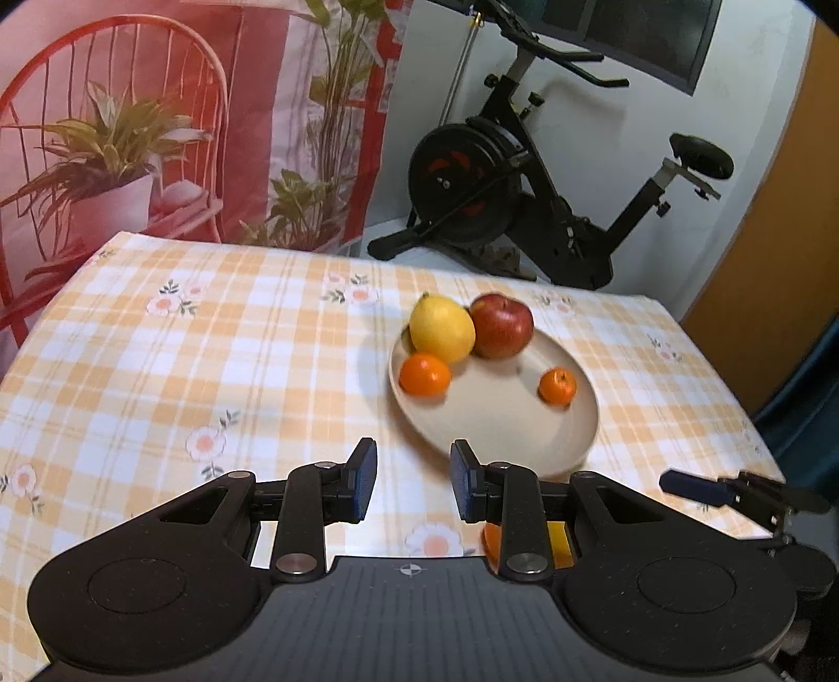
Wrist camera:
The translation of the small orange at (425, 374) that puts it where the lemon at (442, 330) is, in camera coordinates, is 1.5 cm to the right, 3.6 cm up and 1.8 cm forward.
The red apple at (500, 326) is offset from the small orange at (425, 374), in the camera's directions, by 6.9 cm to the right, 4.1 cm up and 3.5 cm forward.
For the lemon at (442, 330) versus the plate at (524, 435) in the camera frame, the vertical direction is up.
